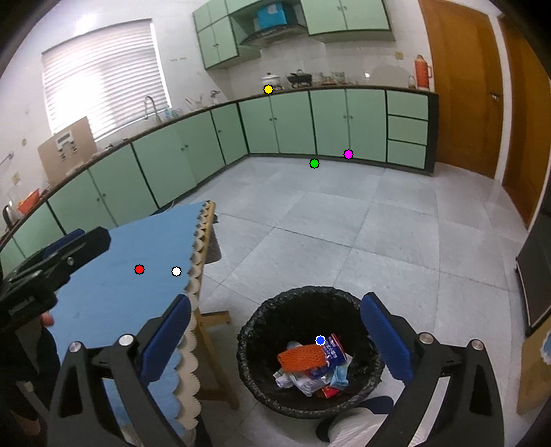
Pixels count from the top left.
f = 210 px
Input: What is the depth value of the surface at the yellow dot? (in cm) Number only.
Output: 206.0
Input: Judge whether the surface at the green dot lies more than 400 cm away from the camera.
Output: No.
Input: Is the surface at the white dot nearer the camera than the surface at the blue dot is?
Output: Yes.
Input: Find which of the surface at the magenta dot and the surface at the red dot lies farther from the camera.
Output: surface at the magenta dot
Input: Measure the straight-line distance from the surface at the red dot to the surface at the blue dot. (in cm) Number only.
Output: 53.6
